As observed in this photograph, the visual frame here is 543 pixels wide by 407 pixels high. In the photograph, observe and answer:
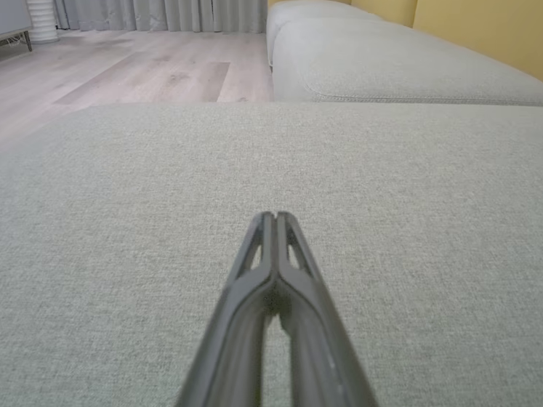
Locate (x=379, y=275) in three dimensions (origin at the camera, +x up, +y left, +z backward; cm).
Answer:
(-4.1, -6.2, -20.3)

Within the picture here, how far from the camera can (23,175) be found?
0.990 ft

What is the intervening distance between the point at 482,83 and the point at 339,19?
0.86 meters

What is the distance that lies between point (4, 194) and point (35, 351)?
16.6 cm

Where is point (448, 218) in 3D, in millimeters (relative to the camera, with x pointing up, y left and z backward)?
(-10, -121, -240)

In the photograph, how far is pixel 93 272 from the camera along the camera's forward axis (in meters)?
0.20

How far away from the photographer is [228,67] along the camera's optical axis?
2212mm

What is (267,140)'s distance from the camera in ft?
1.11

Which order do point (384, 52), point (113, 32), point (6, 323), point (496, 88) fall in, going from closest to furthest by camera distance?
point (6, 323) → point (496, 88) → point (384, 52) → point (113, 32)

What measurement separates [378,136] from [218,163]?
158 mm

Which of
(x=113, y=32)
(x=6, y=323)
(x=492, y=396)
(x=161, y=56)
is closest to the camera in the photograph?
(x=492, y=396)

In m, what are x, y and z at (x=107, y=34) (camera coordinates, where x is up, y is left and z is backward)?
(1.553, 1.505, -3.194)

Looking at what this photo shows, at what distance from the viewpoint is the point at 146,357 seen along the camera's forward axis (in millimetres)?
166

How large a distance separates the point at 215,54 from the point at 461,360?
8.689 ft

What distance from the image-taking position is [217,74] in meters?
2.05

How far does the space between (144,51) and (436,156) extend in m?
2.73

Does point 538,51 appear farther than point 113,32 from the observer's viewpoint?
No

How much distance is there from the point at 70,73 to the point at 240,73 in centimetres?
97.6

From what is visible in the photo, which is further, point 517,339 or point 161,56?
point 161,56

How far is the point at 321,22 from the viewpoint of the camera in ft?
4.23

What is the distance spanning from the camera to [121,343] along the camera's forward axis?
0.17 meters

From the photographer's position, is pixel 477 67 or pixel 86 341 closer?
pixel 86 341

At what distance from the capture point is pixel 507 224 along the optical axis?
0.772 feet
